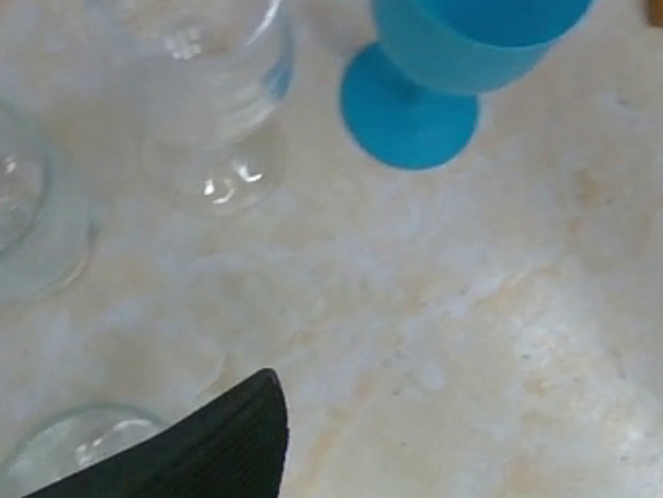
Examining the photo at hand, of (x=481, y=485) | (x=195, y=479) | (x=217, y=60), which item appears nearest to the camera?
(x=195, y=479)

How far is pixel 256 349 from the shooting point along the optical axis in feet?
1.406

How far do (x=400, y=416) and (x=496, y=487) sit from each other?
62mm

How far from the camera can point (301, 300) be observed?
43.5 centimetres

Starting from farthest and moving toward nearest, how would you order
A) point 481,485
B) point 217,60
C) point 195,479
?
point 481,485, point 217,60, point 195,479

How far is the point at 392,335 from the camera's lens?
1.425 feet

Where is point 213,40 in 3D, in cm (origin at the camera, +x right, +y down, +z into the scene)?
(-3.5, -6.5, 27.9)

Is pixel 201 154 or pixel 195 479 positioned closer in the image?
pixel 195 479

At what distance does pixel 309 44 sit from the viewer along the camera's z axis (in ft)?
1.509

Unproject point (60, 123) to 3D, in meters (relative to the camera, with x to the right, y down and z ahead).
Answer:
(-0.127, -0.060, 0.443)

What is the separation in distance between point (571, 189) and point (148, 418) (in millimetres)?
245

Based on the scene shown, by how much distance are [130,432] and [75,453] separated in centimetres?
2.5

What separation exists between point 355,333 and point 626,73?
21.6 centimetres

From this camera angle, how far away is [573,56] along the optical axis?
471 millimetres

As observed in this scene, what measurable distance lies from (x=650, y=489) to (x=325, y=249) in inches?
8.39

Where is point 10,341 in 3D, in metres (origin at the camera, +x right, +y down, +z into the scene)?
(-0.143, 0.043, 0.422)

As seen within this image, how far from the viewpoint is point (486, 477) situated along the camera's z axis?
42.3cm

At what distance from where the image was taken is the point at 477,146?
0.456 meters

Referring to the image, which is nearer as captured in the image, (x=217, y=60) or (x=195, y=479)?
(x=195, y=479)

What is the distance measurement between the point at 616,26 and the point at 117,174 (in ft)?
0.932

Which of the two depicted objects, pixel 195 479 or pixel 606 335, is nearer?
pixel 195 479

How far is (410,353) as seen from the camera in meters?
0.433

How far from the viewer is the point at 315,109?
0.454 m
